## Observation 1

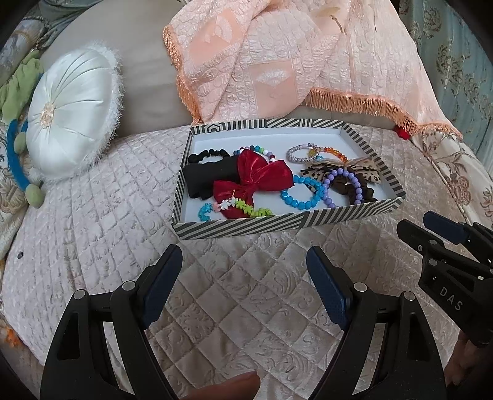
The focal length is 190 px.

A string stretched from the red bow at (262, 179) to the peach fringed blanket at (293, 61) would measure 29.8 cm.
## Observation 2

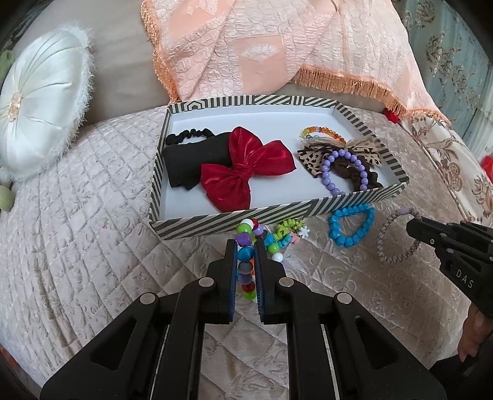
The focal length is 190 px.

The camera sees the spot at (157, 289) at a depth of 14.3 cm.
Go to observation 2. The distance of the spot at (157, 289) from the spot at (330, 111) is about 41.4 cm.
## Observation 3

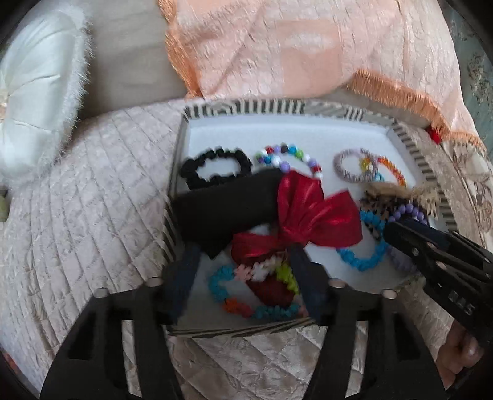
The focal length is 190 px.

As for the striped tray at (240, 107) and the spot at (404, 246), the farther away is the striped tray at (240, 107).
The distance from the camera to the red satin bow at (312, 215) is 13.4 cm.
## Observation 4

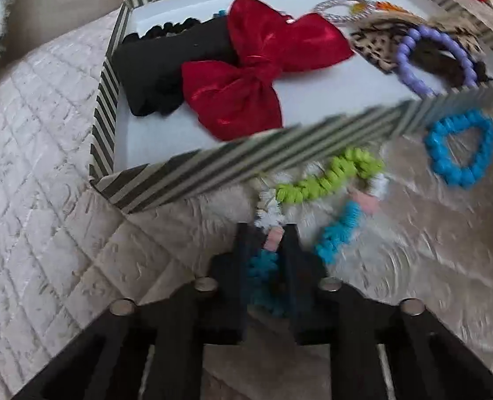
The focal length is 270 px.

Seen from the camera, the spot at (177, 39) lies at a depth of 13.8 cm.
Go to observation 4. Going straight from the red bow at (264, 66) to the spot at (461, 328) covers 17.3 cm.
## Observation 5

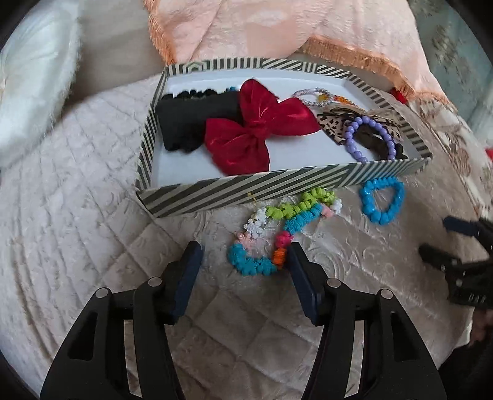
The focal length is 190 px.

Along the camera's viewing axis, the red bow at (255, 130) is 15.0 cm out.
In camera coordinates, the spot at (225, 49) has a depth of 27.4 cm.
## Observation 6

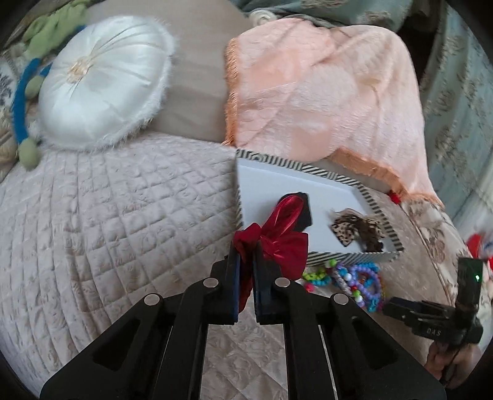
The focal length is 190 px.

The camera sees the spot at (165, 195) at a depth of 27.1 cm.
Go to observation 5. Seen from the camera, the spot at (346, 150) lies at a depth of 18.0 cm.
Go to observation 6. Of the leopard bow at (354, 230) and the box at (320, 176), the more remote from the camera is the box.
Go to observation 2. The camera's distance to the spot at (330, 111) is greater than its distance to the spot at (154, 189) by 16.3 cm.
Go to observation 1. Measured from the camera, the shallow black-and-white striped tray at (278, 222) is 20.7 cm away.
